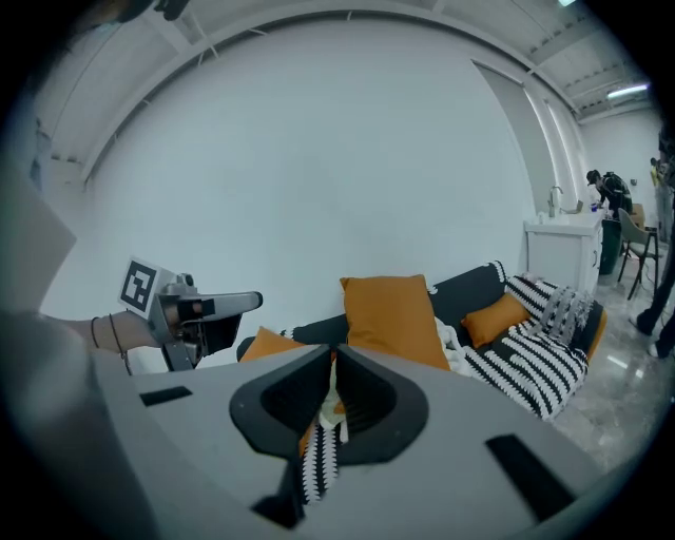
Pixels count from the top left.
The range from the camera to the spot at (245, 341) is 74.9 centimeters.
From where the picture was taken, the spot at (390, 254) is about 70.7 centimeters away.
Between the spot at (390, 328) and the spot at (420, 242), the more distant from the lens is the spot at (420, 242).
